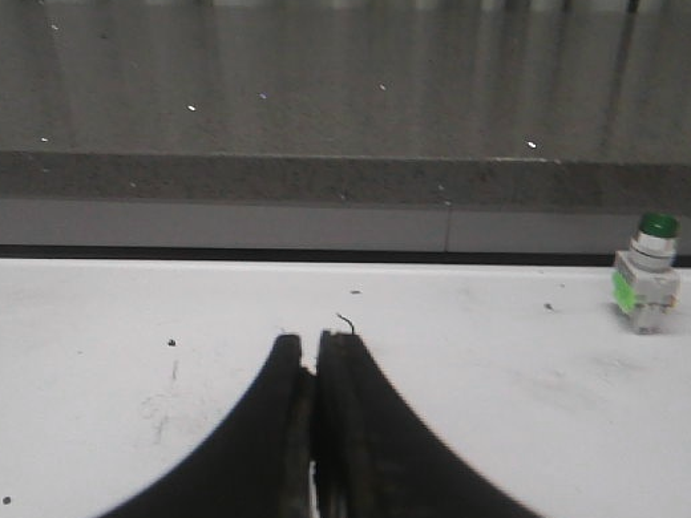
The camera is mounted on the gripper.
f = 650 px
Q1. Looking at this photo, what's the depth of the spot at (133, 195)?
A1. 20.4 in

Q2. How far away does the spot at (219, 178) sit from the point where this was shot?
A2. 20.1 in

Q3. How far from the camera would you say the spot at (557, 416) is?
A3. 15.9 in

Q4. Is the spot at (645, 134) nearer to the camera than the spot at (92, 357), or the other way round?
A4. The spot at (92, 357)

